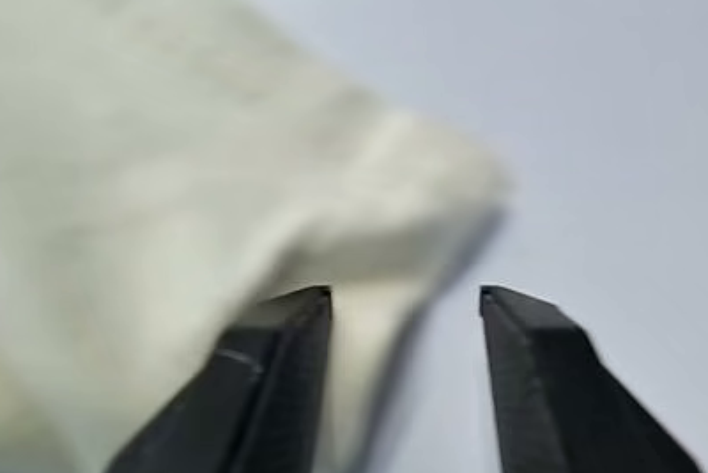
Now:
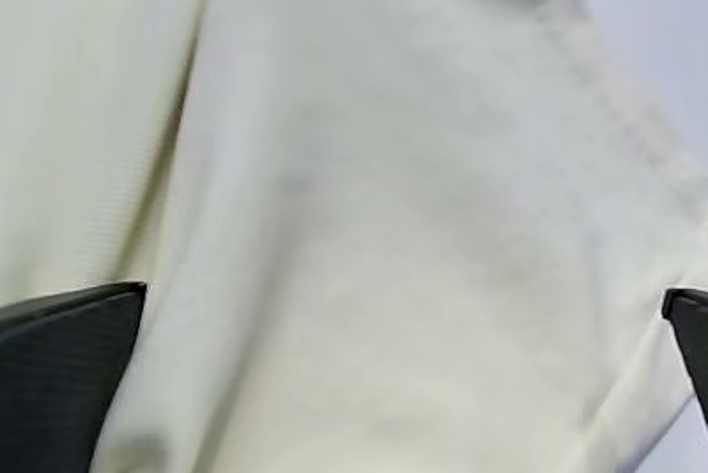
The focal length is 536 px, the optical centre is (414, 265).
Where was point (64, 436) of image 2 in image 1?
on the gripper
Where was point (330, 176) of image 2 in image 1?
out of view
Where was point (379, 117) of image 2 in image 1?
out of view
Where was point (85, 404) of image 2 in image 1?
on the gripper
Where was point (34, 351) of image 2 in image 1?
on the gripper
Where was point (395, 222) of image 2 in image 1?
out of view
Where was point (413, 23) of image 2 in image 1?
out of view
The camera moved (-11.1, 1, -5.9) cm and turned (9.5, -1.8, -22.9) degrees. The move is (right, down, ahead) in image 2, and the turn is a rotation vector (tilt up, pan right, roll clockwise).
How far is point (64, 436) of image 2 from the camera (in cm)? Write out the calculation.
Same point in image 1: it moves with the camera, so can't triangulate
Depth ≈ 7.3 cm
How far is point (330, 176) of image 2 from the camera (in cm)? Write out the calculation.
Same point in image 1: out of view, so can't triangulate
Depth ≈ 11.0 cm
